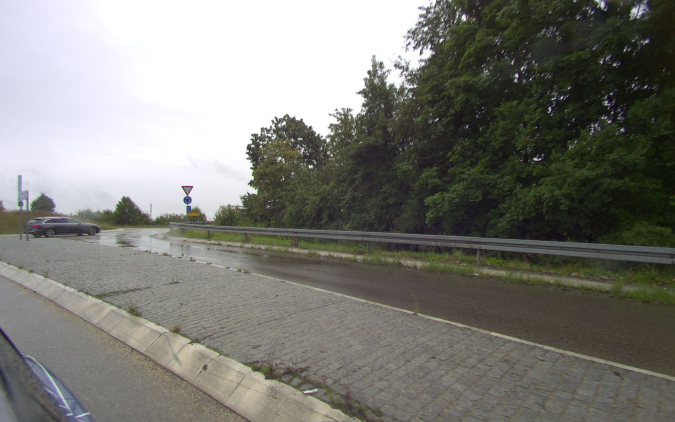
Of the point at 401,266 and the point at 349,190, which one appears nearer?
the point at 401,266

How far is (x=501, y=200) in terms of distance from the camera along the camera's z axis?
11.6 metres

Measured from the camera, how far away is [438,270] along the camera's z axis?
30.0ft

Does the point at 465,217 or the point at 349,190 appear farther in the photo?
the point at 349,190

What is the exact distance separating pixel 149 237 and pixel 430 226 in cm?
2042

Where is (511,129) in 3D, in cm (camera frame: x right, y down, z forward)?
(577, -251, 1131)

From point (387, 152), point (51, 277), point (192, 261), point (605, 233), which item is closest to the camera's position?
point (51, 277)

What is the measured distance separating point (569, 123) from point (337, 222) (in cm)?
1245

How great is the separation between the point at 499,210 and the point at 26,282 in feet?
41.8

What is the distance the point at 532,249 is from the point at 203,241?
54.0 feet

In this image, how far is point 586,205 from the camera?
944 centimetres

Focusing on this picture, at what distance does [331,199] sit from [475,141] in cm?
920

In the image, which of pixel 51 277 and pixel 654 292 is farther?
pixel 51 277

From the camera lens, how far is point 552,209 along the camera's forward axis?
9.75 meters

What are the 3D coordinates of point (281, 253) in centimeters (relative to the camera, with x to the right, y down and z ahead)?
(-200, 168, 1387)

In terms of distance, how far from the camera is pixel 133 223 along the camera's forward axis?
5906 centimetres

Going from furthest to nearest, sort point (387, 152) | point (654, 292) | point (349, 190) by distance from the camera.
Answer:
1. point (349, 190)
2. point (387, 152)
3. point (654, 292)

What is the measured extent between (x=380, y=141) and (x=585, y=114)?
8.02 metres

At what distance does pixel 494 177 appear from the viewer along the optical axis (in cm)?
1192

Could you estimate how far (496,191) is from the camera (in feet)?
38.1

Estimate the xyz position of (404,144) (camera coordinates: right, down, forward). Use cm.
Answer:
(376, -330, 1821)

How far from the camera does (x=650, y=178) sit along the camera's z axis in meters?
9.20

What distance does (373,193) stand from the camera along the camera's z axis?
19143mm
